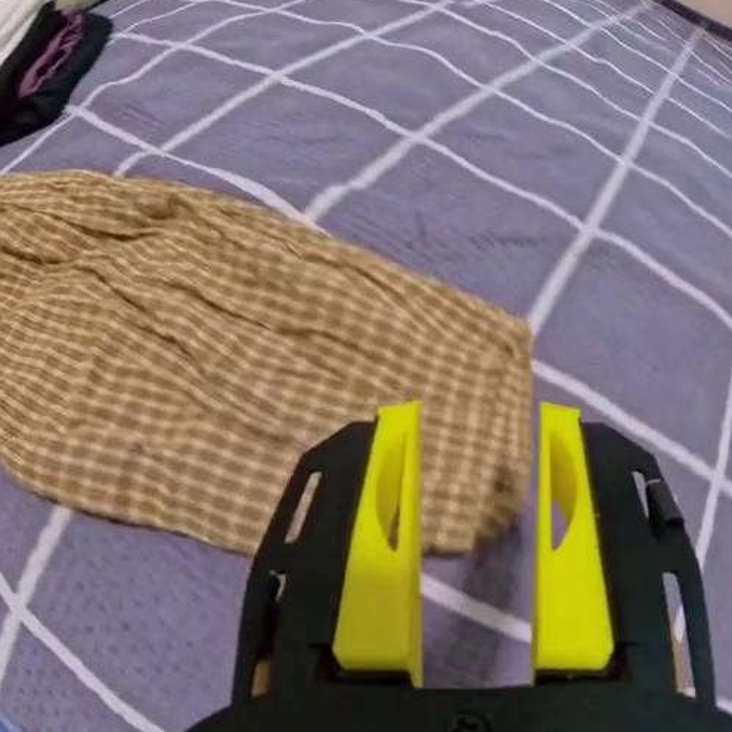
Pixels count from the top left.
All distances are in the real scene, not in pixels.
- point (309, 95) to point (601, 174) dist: 340mm
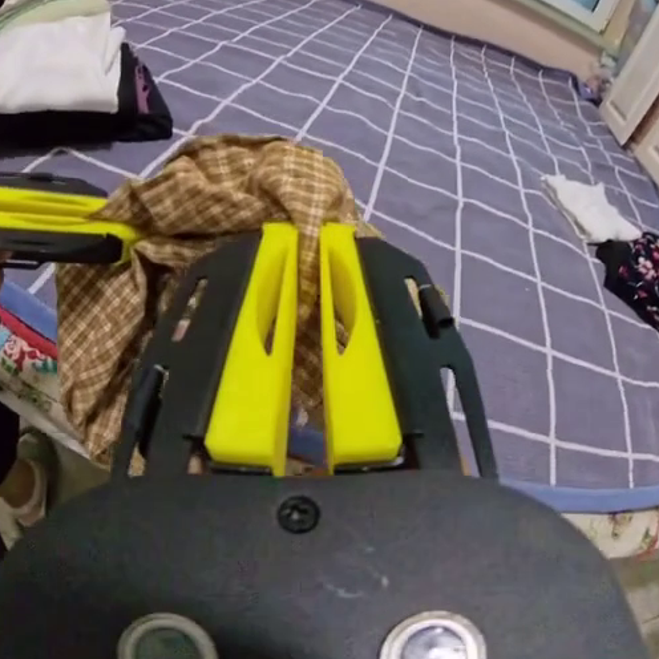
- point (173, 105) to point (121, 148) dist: 194mm
